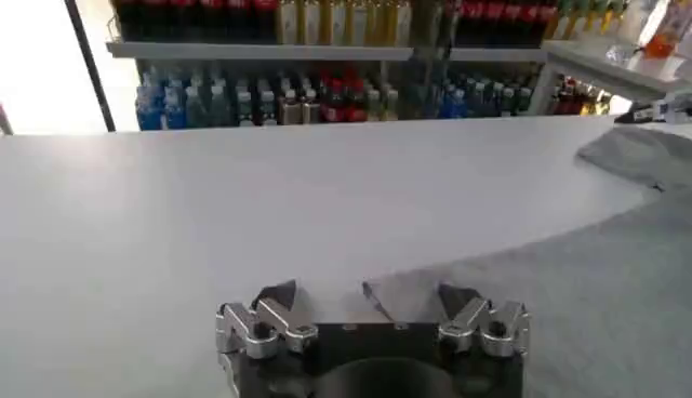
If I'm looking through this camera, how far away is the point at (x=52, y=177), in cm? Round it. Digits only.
31
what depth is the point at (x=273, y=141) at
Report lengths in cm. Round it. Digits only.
39
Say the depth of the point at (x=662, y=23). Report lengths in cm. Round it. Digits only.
100
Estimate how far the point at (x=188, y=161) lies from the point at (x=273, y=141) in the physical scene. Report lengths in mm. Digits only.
92
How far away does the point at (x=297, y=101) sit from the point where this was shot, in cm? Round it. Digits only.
118
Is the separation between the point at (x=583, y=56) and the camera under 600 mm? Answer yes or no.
no
